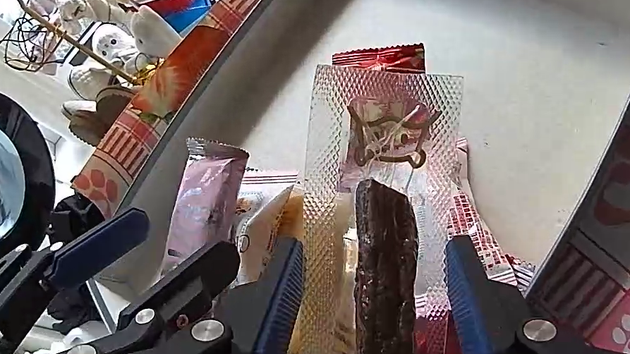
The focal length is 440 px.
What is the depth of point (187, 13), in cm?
130.5
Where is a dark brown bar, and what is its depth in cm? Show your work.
Position in the image: (384, 289)
Edges: (355, 304), (415, 307)
Size in the image = sqrt((415 - 355)^2 + (307 - 304)^2) = 60 px
Real size ≈ 1.8 cm
Depth = focal length * real size / size in the image = 440 * 1.8 / 60 = 13.2 cm
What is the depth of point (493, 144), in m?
0.185
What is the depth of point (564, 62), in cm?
18.6
